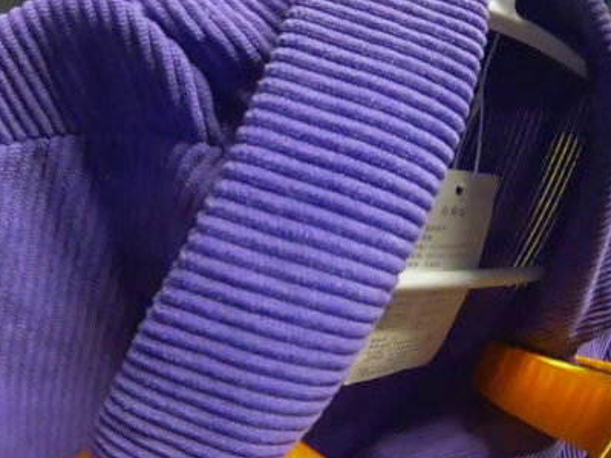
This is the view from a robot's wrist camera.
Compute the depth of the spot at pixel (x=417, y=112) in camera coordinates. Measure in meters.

It's 0.085 m away.

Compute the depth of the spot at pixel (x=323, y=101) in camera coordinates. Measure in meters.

It's 0.084 m away.

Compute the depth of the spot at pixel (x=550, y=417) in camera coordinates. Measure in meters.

It's 0.140 m away.

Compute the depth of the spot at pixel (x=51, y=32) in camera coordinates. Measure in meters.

It's 0.079 m away.

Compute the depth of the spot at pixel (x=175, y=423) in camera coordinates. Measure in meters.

It's 0.079 m away.

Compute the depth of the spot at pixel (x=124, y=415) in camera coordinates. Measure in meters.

It's 0.083 m away.

